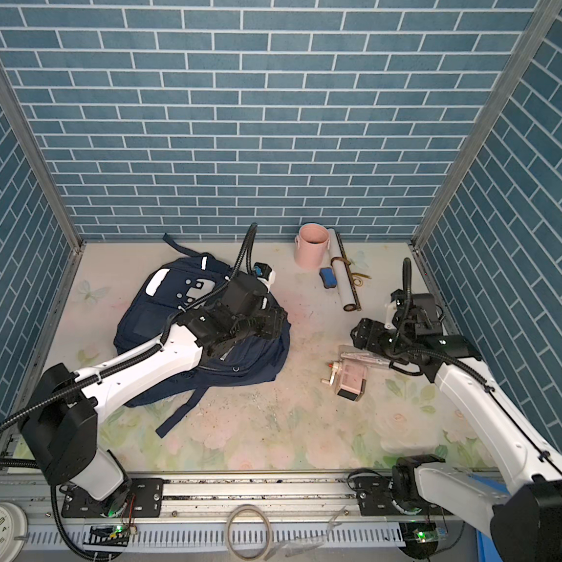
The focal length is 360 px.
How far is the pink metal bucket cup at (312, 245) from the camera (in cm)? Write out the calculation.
True span ≈ 14.8 cm
Opposite edges: (312, 222), (312, 268)
Apparent span = 268 - 222 = 46 px
Distance = focal length * true span / apparent span = 360 * 14.8 / 46 = 115.8 cm
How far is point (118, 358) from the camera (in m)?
0.493
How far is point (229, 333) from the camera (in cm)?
60.9
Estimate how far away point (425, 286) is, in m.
1.136
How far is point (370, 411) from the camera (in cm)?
87.7
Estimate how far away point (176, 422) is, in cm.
85.0
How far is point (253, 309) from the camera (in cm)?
62.1
